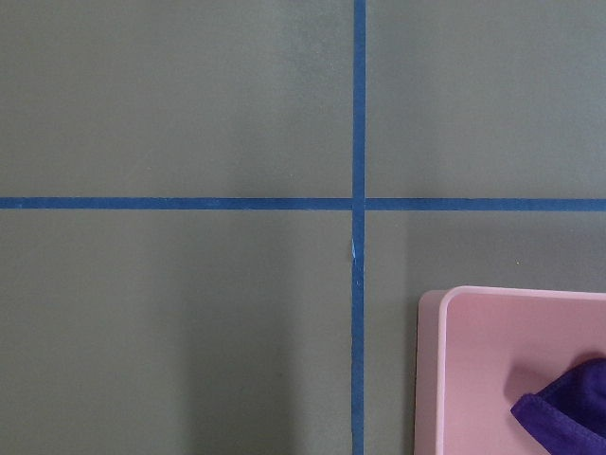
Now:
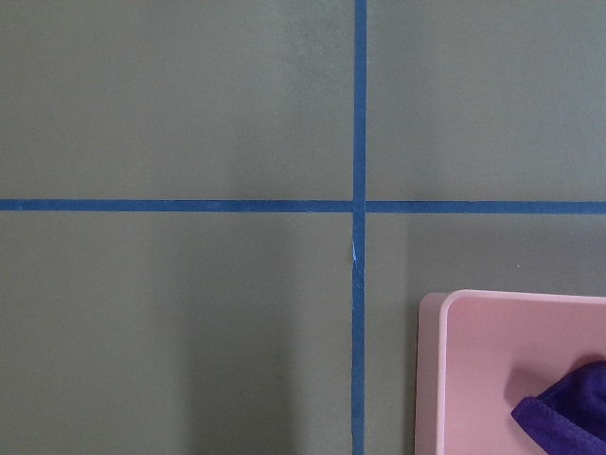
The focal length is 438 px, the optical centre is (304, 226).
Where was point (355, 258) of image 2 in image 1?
[355, 255]
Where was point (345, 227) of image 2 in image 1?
[344, 225]
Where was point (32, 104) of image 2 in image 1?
[32, 102]
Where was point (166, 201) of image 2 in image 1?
[165, 199]
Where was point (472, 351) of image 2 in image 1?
[471, 348]
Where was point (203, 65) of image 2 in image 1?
[202, 63]
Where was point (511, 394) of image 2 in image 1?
[511, 391]
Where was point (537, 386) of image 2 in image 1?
[537, 383]
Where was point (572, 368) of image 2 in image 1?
[571, 365]
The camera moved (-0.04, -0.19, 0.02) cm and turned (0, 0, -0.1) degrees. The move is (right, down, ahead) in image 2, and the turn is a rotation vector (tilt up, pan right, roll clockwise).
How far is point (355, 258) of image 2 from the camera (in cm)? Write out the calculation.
In image 1: (355, 255)
Lens distortion: small
Without the rotation = (355, 255) rotated by (0, 0, 0.1) degrees = (355, 255)
Disparity in y = 255 − 258 = -3 px, too small to triangulate
Depth ≈ 35.9 cm
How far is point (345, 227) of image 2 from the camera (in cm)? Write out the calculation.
In image 1: (344, 225)
Lens distortion: small
Without the rotation = (344, 225) rotated by (0, 0, 0.1) degrees = (344, 225)
Disparity in y = 225 − 227 = -2 px, too small to triangulate
Depth ≈ 36.1 cm
